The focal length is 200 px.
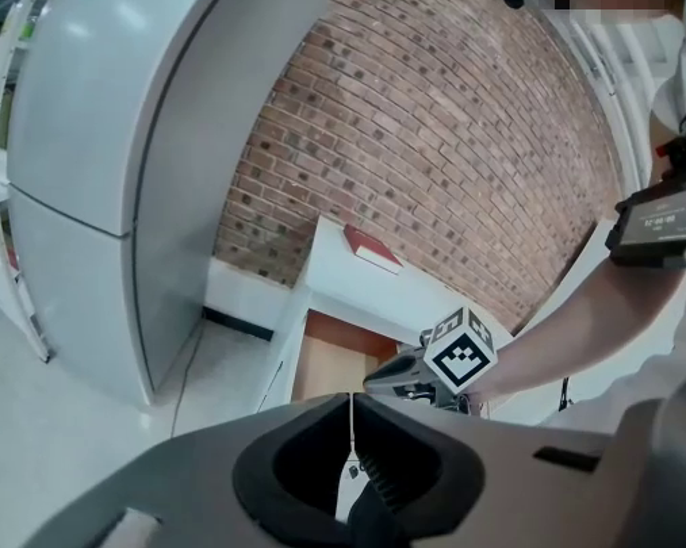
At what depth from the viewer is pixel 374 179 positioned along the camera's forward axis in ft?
2.720

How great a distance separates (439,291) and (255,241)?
85.1 cm

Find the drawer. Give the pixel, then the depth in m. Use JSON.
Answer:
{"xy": [330, 355], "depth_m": 0.547}

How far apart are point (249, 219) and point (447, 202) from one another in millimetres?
911

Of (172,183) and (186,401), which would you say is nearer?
(172,183)

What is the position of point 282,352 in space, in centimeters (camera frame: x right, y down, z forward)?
(-16.6, 21.0, 51.4)

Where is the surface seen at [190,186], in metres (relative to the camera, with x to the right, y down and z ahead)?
(-0.393, -0.234, 0.443)

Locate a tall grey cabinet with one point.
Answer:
(168,153)

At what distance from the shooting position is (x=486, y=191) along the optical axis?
876mm

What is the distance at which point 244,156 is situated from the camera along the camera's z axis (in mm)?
731

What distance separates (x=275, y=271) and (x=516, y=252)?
142.0cm

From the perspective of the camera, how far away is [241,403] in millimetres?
727

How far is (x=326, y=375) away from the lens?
1.626ft

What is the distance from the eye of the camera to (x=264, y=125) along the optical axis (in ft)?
2.255

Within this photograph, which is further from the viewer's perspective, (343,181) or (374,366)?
(343,181)

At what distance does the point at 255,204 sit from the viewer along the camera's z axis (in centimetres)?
82.5

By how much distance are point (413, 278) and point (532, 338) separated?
0.602 meters

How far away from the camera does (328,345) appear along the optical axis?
56.6 centimetres

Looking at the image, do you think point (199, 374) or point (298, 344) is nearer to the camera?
point (298, 344)
